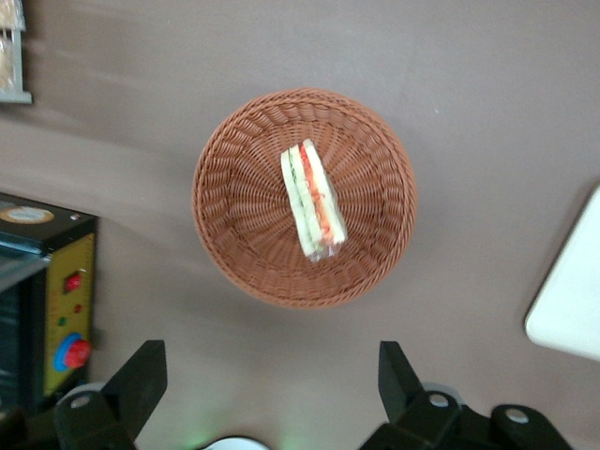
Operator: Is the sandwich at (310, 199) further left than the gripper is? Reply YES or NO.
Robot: NO.
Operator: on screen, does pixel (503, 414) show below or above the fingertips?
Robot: Below.
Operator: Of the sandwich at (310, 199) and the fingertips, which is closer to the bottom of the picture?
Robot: The fingertips.
